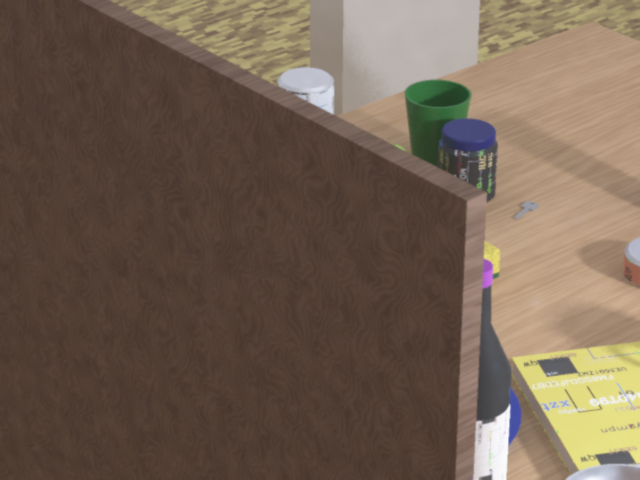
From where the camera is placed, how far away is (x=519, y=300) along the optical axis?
263.8 centimetres

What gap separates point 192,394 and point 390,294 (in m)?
0.34

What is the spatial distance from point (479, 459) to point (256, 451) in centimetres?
30.9

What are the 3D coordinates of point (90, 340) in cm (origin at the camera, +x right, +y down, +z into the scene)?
(-21.7, 9.5, 210.5)

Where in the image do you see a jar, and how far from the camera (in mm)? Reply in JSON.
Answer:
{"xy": [470, 153], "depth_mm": 2802}

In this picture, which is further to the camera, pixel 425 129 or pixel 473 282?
pixel 425 129

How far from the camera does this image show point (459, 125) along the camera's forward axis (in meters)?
2.83

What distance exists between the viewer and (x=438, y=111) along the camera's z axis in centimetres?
286.4

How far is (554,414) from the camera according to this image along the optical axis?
2383mm

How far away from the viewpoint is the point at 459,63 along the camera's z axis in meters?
4.42

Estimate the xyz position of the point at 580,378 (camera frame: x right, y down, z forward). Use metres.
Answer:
(0.286, 0.152, 2.446)

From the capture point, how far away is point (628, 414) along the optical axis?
2.38 m

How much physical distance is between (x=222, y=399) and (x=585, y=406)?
57.9 cm

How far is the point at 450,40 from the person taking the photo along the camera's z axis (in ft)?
14.35

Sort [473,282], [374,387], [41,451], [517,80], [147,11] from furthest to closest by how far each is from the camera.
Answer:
1. [147,11]
2. [517,80]
3. [41,451]
4. [374,387]
5. [473,282]

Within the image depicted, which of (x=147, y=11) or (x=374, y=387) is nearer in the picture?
(x=374, y=387)

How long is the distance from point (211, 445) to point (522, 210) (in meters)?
0.93

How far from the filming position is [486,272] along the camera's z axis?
2091 millimetres
